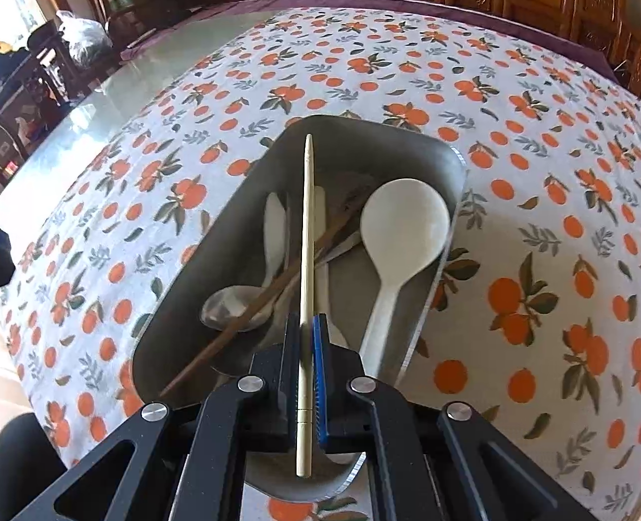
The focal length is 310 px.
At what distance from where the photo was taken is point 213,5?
117.0 centimetres

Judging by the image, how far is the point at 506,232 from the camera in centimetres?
19.5

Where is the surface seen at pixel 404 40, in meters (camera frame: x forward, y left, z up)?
(0.361, -0.131, 0.326)

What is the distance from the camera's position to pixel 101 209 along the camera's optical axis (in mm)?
274

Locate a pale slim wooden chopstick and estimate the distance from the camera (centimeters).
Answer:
(308, 231), 15.4 centimeters

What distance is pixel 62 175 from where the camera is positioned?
0.340 metres

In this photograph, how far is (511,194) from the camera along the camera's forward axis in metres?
0.209

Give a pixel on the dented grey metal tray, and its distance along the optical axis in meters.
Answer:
(453,171), 0.172 meters

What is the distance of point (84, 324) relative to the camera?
0.679ft

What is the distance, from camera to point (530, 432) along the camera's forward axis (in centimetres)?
13.0

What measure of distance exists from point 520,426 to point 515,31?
1.047m

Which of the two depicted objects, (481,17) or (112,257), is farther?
(481,17)

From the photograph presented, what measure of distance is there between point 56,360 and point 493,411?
0.344 meters

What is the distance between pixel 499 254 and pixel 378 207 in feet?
0.302

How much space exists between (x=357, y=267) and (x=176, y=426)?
0.150m

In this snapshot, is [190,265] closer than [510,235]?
Yes

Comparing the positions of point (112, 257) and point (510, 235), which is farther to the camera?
point (112, 257)

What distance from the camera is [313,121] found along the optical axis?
19.9 centimetres

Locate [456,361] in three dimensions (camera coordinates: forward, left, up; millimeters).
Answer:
(161, -80, -59)
